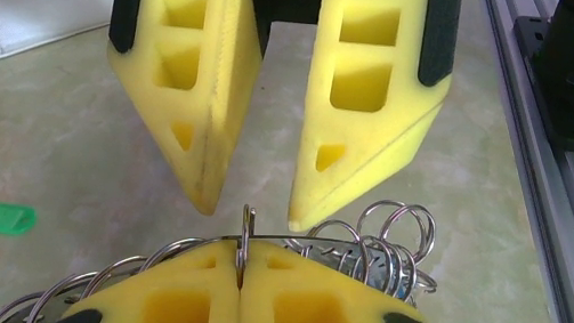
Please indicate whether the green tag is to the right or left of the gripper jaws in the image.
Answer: Left
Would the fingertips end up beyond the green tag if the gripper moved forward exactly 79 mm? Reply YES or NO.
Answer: NO
